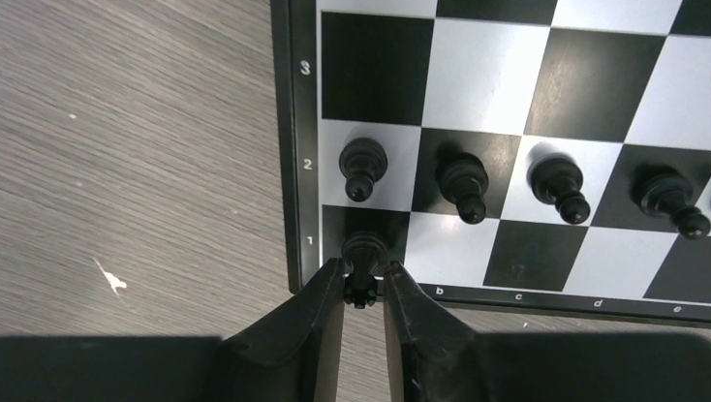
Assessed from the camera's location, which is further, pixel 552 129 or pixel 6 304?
pixel 6 304

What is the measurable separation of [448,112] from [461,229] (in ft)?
0.143

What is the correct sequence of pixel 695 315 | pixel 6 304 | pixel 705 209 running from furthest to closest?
pixel 6 304, pixel 695 315, pixel 705 209

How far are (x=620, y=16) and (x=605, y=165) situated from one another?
0.044 metres

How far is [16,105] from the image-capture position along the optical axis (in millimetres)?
158

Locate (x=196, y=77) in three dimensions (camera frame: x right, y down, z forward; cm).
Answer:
(-5.5, -4.2, 14.7)

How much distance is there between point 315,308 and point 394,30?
78mm

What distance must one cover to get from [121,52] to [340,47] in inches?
3.08

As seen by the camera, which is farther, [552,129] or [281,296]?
[281,296]

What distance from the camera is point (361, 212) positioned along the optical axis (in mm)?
150

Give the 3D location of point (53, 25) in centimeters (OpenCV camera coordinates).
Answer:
(-9.9, -5.8, 14.2)

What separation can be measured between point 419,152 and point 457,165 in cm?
1.3

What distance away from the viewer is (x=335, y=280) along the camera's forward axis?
121 mm

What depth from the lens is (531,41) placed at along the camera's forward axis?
0.115m

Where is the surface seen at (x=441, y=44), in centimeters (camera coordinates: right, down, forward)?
(2.4, -4.4, 11.8)

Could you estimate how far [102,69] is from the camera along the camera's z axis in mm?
148

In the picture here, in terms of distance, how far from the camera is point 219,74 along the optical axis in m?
0.146

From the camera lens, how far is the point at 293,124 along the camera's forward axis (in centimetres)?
13.6

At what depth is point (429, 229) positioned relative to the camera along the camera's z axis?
0.151m

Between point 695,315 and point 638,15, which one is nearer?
point 638,15

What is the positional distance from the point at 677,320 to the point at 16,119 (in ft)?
0.885

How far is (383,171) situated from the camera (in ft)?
0.443

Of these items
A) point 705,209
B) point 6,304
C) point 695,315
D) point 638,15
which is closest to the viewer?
point 638,15
